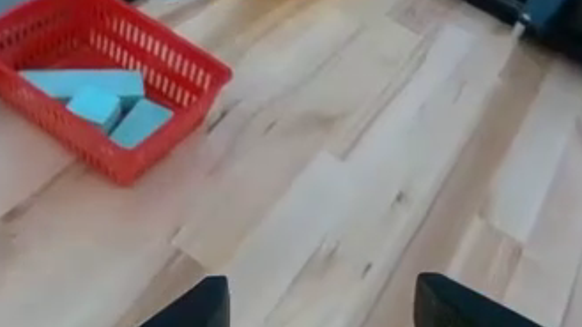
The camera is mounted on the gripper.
Depth order question: does the point at (344, 209) come after the point at (2, 310) going away from the camera? Return a boolean.
True

Straight-line distance, the point at (220, 216) to the point at (167, 20)? I need it in centimeters. A rough figure will do. Leave out the unit.
22

Say the depth of the point at (220, 216). I need it in centimeters. A rough figure will do. Leave out the unit.
40

distance camera the point at (407, 276)
I need it in centimeters. A rough figure will do. Leave out the unit.
41

Determine whether the point at (432, 39) or the point at (167, 20) is closer to the camera.
point at (167, 20)

Give me the range from the camera to the point at (18, 147). I need it in centimeters. A rough figure will do. Leave out the unit.
40

